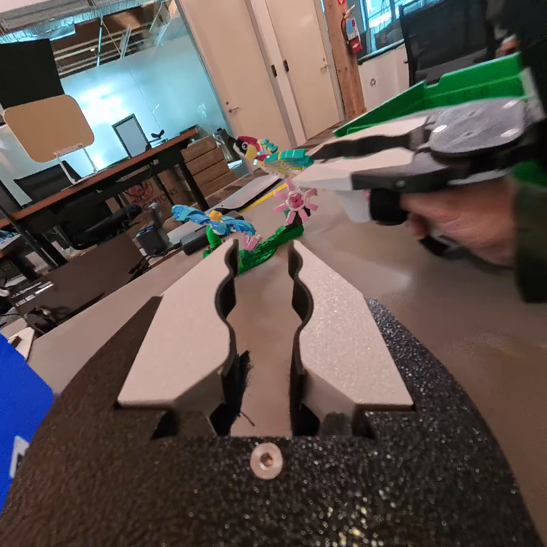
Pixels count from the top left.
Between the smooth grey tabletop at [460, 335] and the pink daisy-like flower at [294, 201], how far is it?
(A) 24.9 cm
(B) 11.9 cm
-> A
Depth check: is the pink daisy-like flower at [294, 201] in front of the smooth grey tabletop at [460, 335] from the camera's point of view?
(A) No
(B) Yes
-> A
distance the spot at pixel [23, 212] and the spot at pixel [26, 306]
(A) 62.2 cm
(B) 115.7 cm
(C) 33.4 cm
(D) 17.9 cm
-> B
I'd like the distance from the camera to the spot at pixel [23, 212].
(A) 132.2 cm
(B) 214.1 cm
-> A
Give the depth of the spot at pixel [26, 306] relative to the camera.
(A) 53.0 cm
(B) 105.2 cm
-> A
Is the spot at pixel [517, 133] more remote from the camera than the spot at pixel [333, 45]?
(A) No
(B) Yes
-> A
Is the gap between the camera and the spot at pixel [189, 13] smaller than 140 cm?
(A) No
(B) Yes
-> A
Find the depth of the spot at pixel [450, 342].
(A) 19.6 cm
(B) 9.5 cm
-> A
